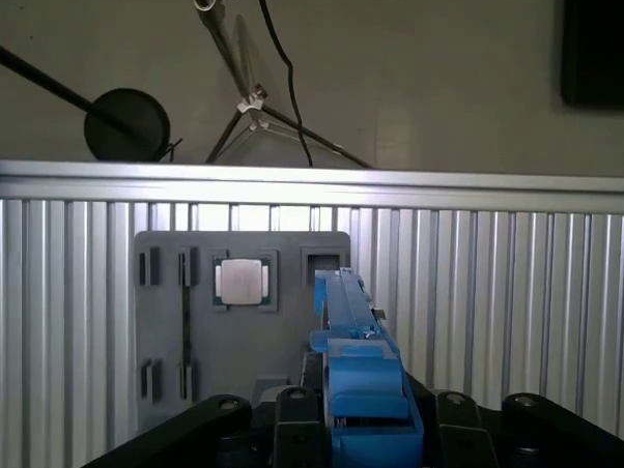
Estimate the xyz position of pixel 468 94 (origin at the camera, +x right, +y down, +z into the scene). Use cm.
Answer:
(47.4, -42.3, 124.4)

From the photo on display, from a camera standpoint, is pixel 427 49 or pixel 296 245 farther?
pixel 427 49

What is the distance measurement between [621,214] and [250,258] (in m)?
0.378

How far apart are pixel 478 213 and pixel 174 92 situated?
1.027 meters

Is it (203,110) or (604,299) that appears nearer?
(604,299)

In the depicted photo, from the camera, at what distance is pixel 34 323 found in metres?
0.385

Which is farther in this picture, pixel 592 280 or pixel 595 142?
pixel 595 142

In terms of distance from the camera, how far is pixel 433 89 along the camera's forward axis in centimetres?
123.9

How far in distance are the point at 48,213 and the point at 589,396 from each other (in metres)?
0.570

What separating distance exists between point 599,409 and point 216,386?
388 mm

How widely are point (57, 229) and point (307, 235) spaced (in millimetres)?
241

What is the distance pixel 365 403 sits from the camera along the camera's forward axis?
0.106 meters

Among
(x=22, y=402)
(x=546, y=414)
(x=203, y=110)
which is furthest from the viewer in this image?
(x=203, y=110)

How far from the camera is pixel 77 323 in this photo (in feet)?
1.272

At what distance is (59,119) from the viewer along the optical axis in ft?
3.838

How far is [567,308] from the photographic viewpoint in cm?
41.5

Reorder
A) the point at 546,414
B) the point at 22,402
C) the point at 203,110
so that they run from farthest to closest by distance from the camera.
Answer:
the point at 203,110
the point at 22,402
the point at 546,414

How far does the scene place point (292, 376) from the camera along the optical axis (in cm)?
38.3

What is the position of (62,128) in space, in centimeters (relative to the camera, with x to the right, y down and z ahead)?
(-71.0, -30.0, 116.8)

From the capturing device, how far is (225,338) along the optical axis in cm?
38.7

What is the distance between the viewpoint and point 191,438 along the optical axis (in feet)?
0.317

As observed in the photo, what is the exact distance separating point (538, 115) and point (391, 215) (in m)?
1.093

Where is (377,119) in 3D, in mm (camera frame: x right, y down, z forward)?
(196, -340, 1223)
